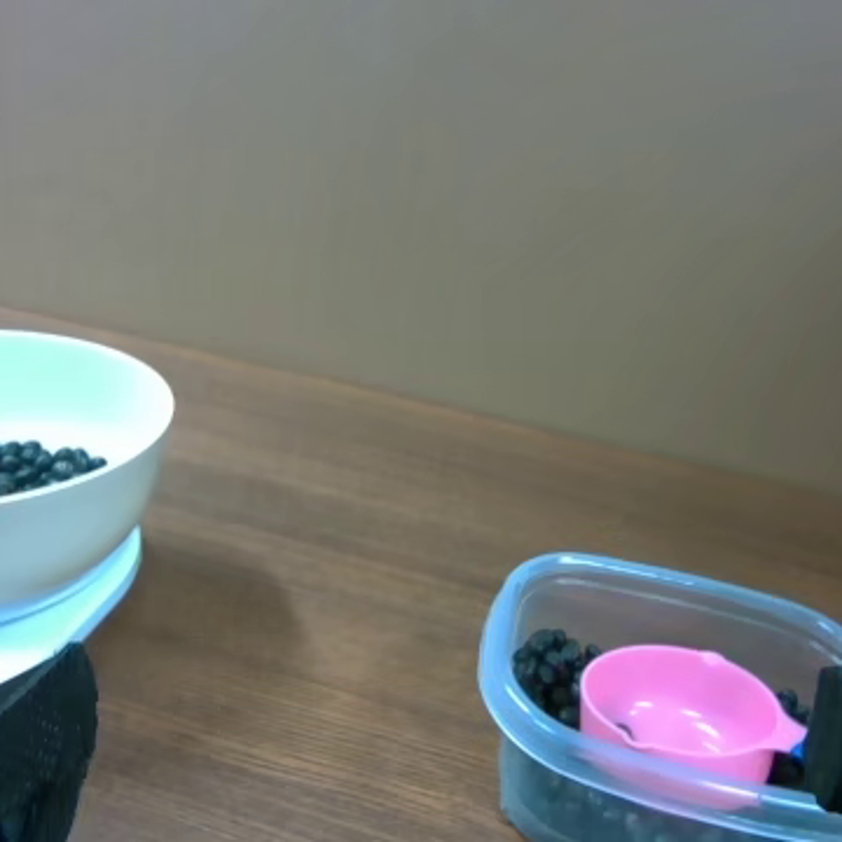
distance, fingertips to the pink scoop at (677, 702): 24.6 centimeters
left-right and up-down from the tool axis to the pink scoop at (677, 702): 8.6 centimeters to the right; 16.3 centimeters down
